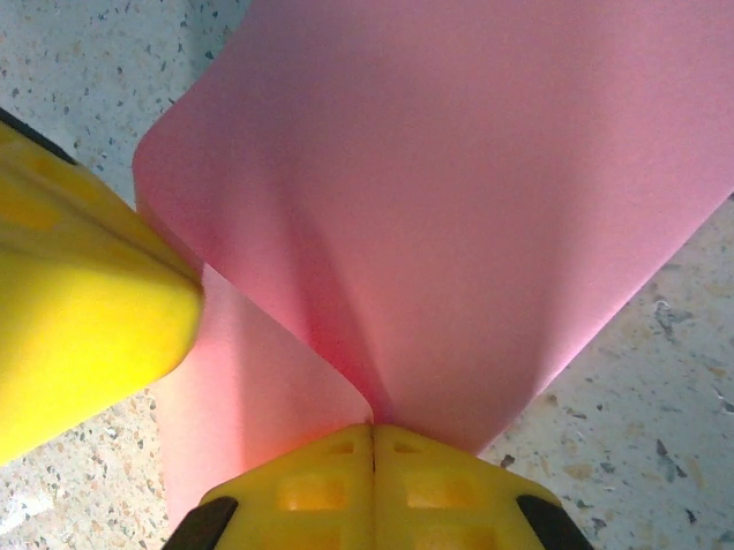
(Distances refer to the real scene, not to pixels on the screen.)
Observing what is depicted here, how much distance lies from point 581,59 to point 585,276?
0.036 meters

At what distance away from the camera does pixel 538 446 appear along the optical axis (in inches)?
3.22

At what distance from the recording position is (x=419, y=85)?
87 millimetres

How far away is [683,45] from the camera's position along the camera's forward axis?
0.070 metres

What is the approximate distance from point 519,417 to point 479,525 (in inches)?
1.15

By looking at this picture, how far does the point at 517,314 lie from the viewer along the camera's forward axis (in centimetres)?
8.1

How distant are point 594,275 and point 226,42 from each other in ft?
0.310

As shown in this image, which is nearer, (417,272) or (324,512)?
(324,512)

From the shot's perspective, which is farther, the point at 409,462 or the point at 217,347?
the point at 217,347

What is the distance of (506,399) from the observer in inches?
3.25

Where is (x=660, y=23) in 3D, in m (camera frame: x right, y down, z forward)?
(0.046, -0.040, 0.071)

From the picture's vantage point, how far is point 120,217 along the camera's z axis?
7.4cm

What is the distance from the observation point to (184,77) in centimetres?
11.1

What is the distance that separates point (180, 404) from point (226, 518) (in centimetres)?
6.2

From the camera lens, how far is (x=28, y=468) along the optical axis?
14.3 cm

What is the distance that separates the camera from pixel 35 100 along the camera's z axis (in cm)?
13.4

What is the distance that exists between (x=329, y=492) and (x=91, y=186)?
6.5cm

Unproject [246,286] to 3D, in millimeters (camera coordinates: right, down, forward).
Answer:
(-28, 3, 103)

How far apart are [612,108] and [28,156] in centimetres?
9.3

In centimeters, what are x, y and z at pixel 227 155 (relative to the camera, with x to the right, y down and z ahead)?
(-3.2, -2.8, 10.4)
